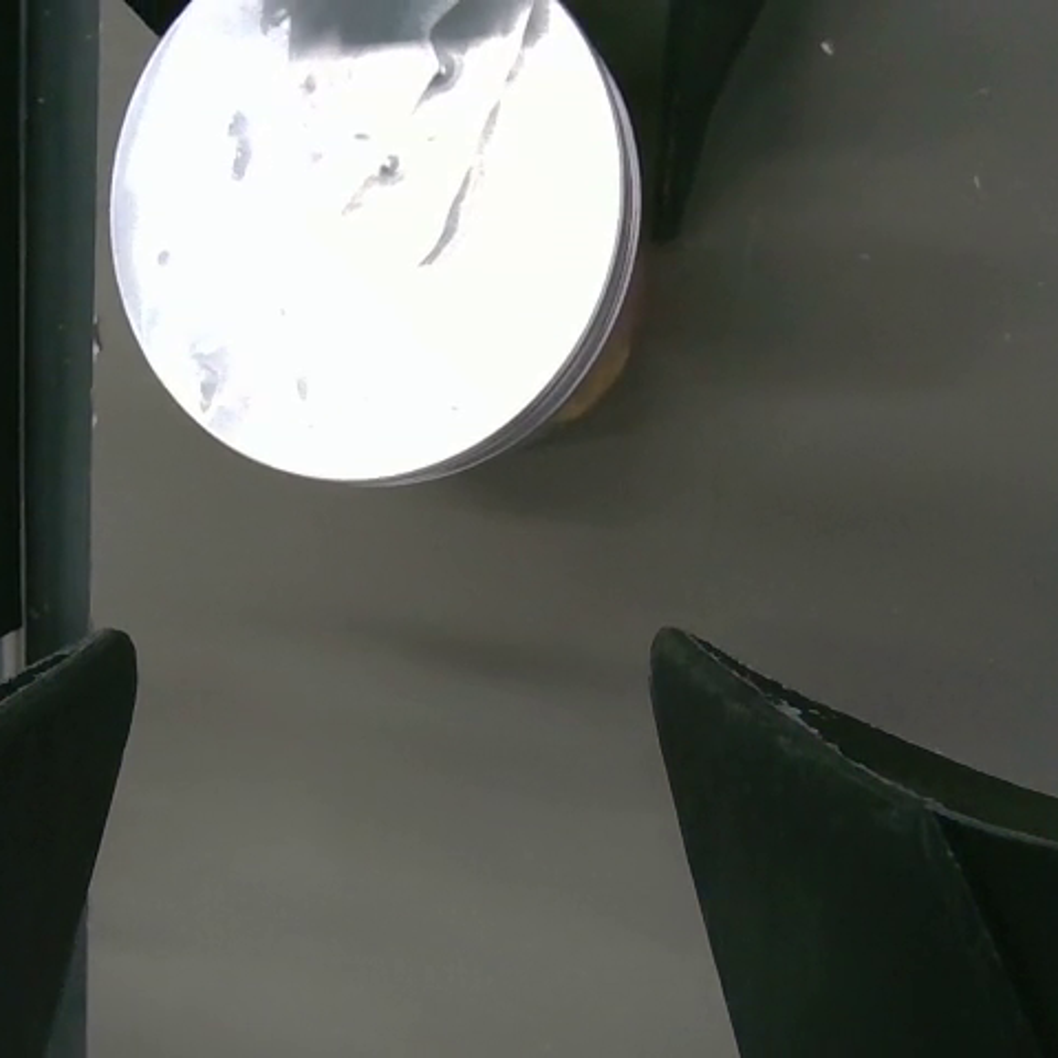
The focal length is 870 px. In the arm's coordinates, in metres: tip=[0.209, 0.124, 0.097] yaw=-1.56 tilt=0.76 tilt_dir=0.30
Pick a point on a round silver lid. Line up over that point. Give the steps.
Round silver lid: pixel (371, 214)
Where the gripper would land: (480, 564)
Offset right in the image ≈ 0.000 m
Offset up in the image ≈ 0.071 m
Image right, in the arm's axes = (cos(yaw), sin(yaw)) = (cos(-1.56), sin(-1.56)) = (0.011, -1.000)
Image up, in the arm's axes = (-sin(yaw), cos(yaw)) = (1.000, 0.011)
Move = offset right × image right + offset up × image up = 0.000 × (0.011, -1.000) + 0.071 × (1.000, 0.011) = (0.071, 0.001) m
Target = tip + move = (0.209, 0.124) + (0.071, 0.001) = (0.280, 0.125) m
Length of the move = √(0.071² + 0.001²) = 0.071 m
Already lined up (within 0.02 m)? 0.071 ≥ 0.02, so no
